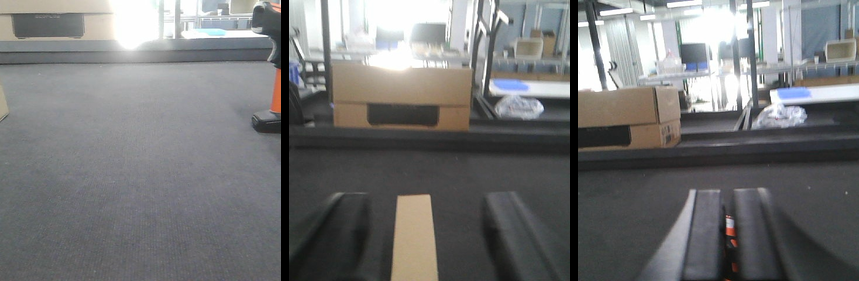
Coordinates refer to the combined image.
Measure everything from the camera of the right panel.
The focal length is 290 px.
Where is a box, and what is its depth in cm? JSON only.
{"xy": [608, 117], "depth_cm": 103.8}
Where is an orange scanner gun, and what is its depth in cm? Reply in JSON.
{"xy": [729, 228], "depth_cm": 8.6}
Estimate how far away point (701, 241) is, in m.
0.08
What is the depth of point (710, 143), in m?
1.19
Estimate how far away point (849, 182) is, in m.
0.81
